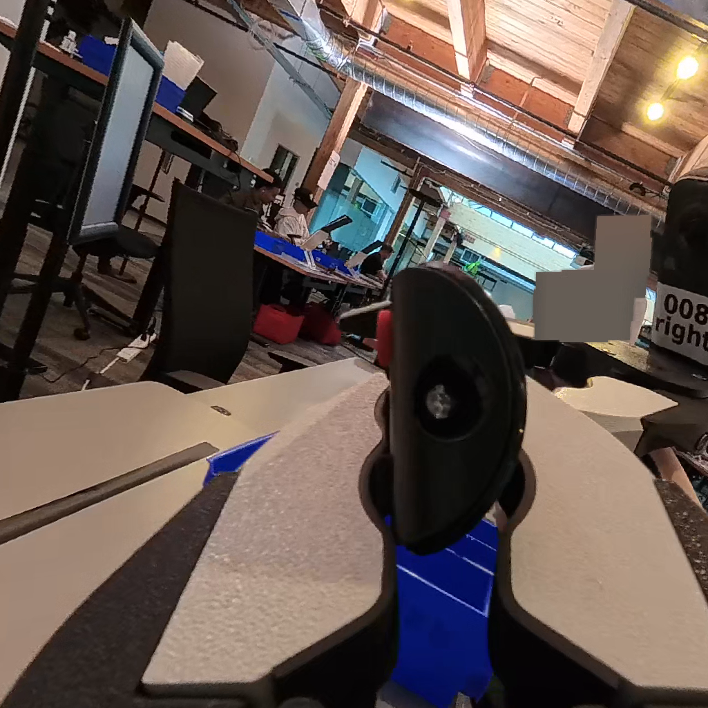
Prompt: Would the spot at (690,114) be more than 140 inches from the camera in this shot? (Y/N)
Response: Y

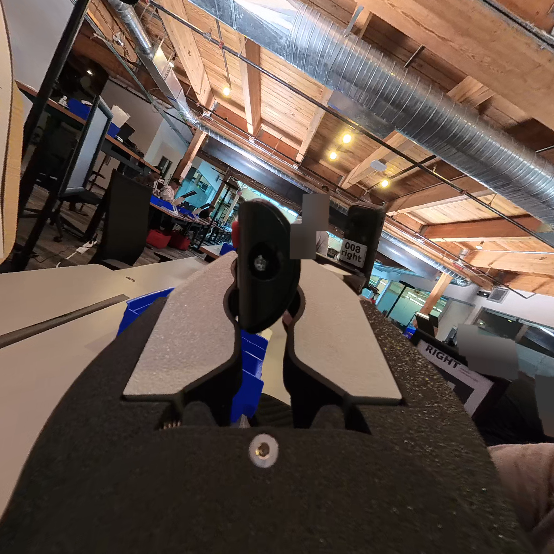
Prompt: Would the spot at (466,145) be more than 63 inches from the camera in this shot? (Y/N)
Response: Y

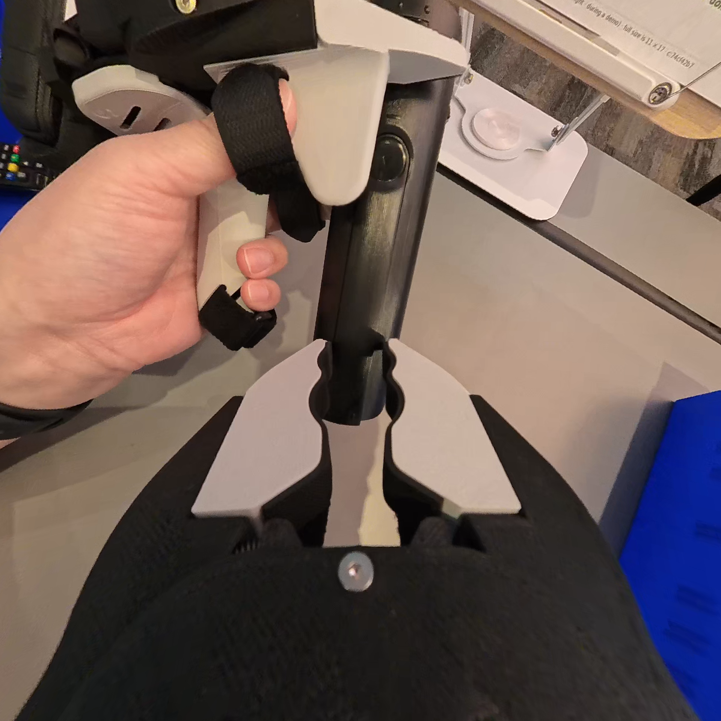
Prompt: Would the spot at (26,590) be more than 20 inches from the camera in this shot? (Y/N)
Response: N

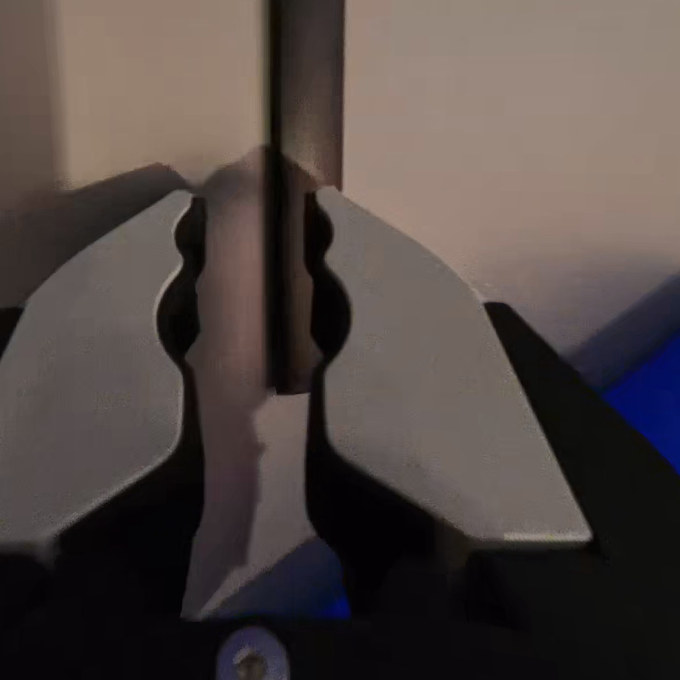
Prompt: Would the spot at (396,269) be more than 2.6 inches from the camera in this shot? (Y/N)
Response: Y

